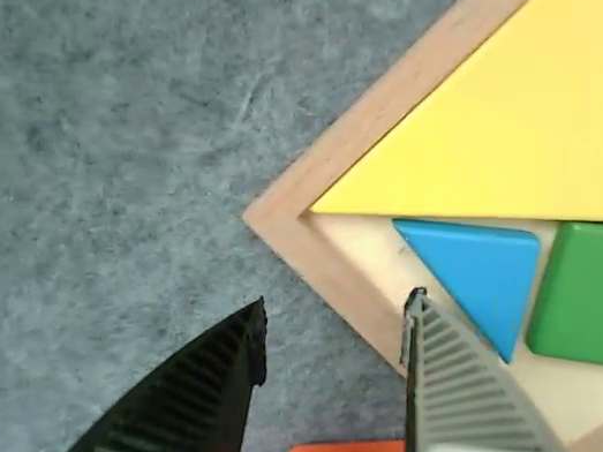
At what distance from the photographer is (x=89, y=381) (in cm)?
15.6

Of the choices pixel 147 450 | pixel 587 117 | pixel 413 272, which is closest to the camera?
pixel 147 450

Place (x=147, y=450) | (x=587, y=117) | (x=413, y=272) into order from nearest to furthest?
(x=147, y=450)
(x=587, y=117)
(x=413, y=272)

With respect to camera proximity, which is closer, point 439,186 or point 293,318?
point 439,186

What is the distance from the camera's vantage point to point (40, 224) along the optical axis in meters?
0.143

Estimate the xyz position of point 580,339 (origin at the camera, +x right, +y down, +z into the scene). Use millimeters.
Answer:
(69, 28, 129)

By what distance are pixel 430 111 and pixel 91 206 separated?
9.1cm

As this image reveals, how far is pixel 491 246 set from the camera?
0.410 feet

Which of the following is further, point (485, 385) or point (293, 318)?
point (293, 318)

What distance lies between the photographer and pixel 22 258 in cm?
14.6

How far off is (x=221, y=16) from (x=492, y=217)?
81 millimetres

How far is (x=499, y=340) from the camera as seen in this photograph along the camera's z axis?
0.132m

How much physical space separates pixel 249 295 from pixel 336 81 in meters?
0.061

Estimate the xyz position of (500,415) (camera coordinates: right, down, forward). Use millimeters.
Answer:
(32, 31, 85)

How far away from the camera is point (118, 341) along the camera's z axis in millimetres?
151

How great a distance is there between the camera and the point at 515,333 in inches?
5.15

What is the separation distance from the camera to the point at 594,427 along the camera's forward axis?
0.470 ft

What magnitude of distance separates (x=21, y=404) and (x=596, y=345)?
6.49 inches

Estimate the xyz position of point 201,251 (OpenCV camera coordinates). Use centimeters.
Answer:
(-2.7, 0.7, 14.1)

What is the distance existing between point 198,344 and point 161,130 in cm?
5.7

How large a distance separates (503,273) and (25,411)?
146 millimetres

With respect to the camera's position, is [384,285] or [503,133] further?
[384,285]

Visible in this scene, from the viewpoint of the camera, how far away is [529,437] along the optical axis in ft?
0.261
